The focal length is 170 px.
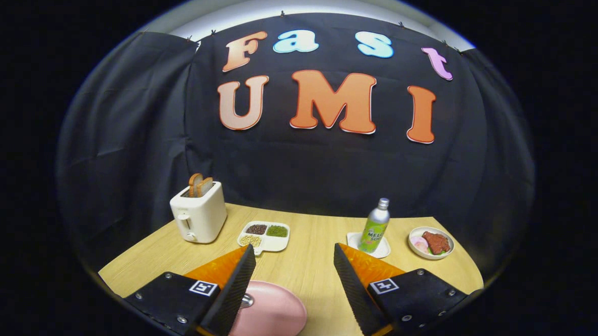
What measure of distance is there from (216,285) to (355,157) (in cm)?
68.5

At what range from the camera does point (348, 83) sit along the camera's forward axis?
0.588 m

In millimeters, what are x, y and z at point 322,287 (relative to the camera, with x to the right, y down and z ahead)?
(59, 317, 289)

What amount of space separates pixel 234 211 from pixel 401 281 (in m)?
0.694

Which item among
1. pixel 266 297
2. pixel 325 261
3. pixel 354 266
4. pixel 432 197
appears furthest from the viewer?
pixel 432 197

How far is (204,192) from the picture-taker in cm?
45.4

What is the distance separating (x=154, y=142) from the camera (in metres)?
0.641

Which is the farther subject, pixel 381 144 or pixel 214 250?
pixel 381 144

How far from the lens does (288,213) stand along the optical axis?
0.665 metres

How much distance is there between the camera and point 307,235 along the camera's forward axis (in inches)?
20.17

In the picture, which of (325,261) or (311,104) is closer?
(325,261)

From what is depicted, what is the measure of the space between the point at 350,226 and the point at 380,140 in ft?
1.371

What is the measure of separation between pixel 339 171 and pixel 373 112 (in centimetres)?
32.6

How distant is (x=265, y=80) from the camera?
654mm

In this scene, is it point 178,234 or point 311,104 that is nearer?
point 178,234

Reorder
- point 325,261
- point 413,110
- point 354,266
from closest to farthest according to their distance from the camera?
point 354,266 → point 325,261 → point 413,110

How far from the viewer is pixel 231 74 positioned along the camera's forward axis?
2.217 feet

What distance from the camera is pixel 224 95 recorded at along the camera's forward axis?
28.11 inches

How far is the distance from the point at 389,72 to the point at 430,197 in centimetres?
71.0

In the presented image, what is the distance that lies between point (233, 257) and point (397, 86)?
32.34 inches

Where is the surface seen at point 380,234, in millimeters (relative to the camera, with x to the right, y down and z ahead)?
(228, 206, 387)

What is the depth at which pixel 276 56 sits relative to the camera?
613mm

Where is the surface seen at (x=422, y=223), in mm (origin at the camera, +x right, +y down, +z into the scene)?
(542, 263, 533)
